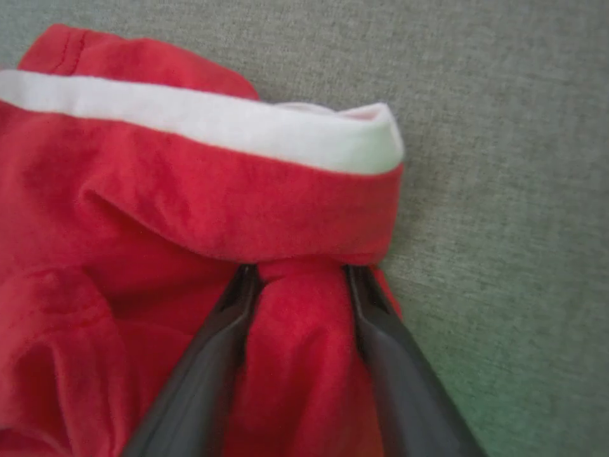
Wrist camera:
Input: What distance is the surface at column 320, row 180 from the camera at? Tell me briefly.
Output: The depth is 7.6 centimeters.
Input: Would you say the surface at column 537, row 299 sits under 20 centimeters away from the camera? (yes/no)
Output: Yes
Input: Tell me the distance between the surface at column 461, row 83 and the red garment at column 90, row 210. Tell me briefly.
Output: Around 11.7 centimeters, point to point.
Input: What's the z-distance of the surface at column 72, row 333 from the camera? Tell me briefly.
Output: Estimated at 8.0 centimeters.
